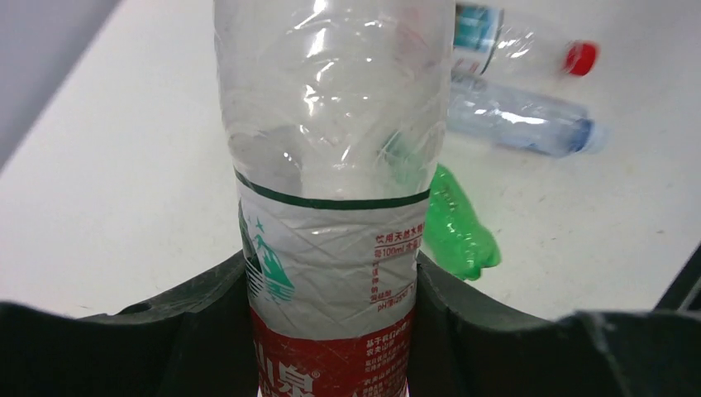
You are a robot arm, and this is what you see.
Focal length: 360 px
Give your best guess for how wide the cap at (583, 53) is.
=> 2.6cm
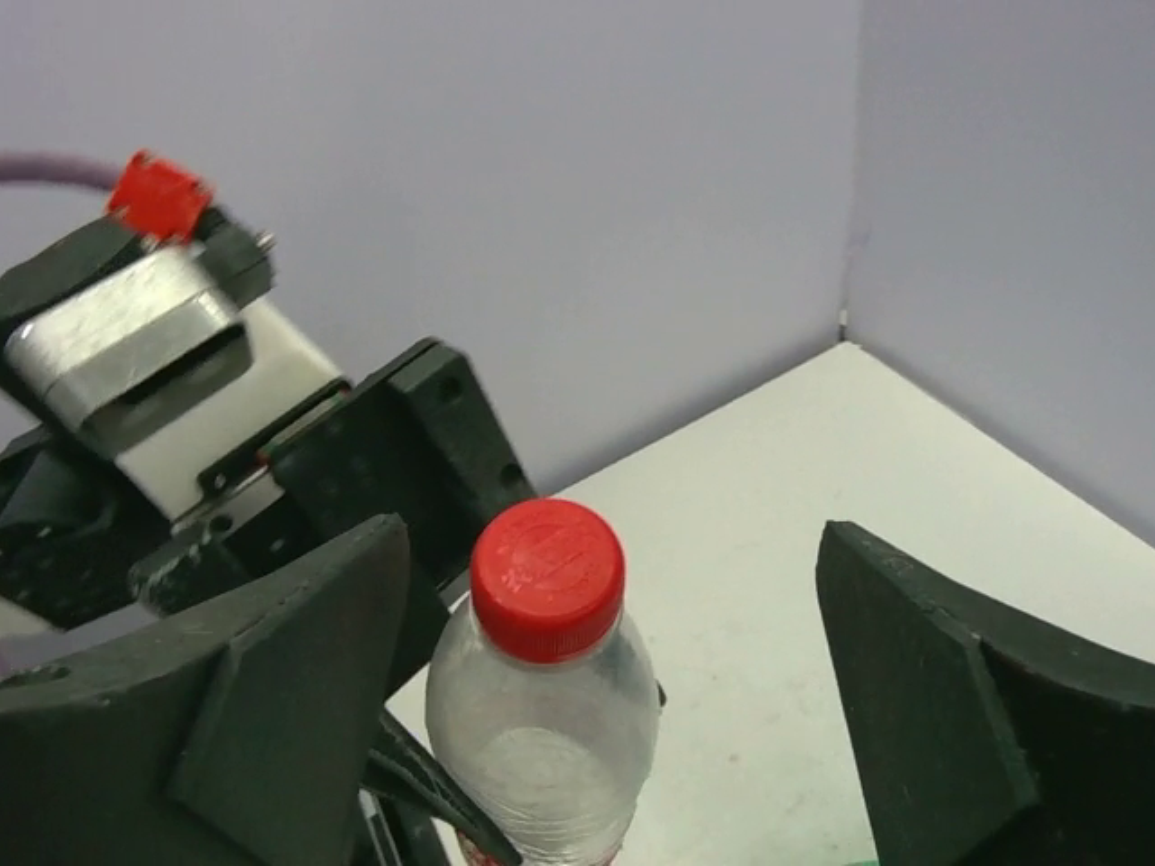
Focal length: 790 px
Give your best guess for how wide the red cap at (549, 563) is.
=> 2.9cm
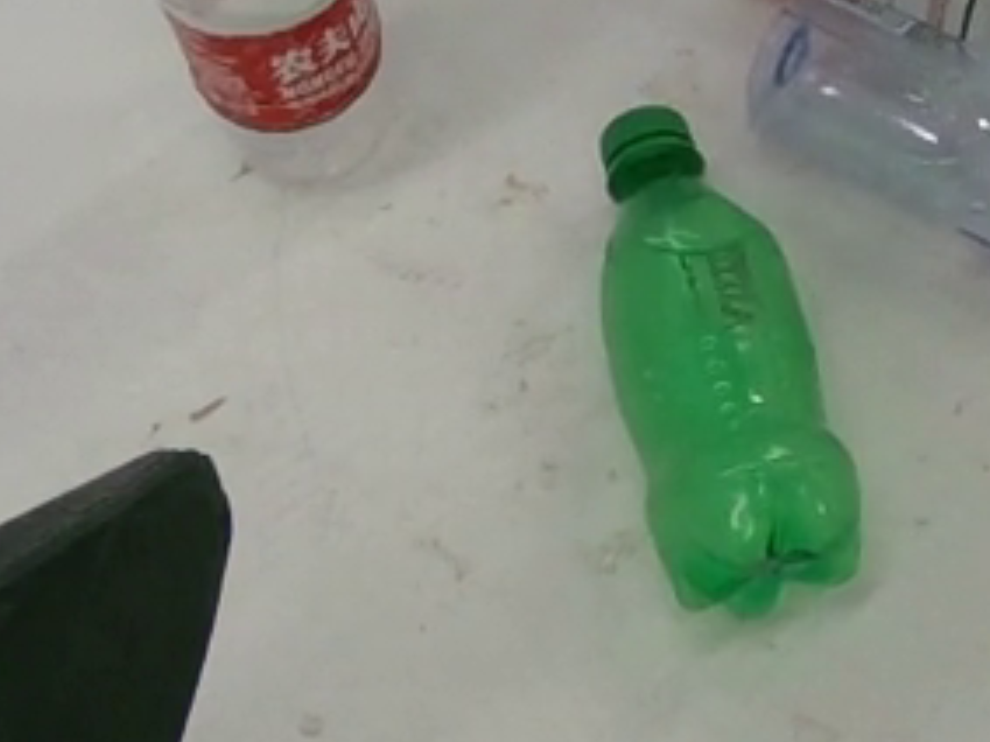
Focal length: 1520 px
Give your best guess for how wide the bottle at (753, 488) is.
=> 5.7cm
